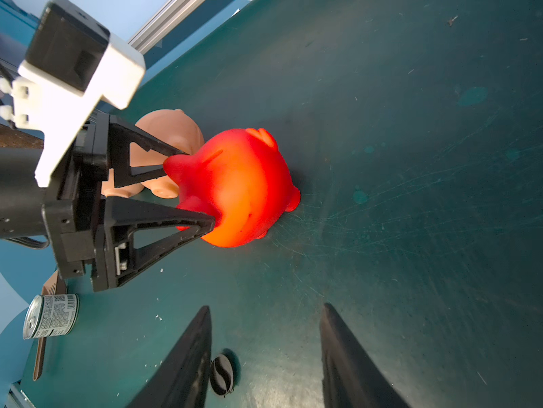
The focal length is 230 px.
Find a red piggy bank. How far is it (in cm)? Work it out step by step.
Position in the image: (234, 180)
Endpoints: (210, 139), (256, 238)
Apparent size = sqrt((256 - 210)**2 + (238 - 139)**2) = 109 px
Real size ~ 9.6 cm
Distance from the camera = focal length * real size / apparent size = 230 * 9.6 / 109 = 20.3 cm
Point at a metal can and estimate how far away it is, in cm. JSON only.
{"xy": [51, 316], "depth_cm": 45.2}
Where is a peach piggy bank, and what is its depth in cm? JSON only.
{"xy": [168, 125], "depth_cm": 31.1}
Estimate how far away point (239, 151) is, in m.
0.199
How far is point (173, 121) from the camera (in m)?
0.314
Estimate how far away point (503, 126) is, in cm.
17.5
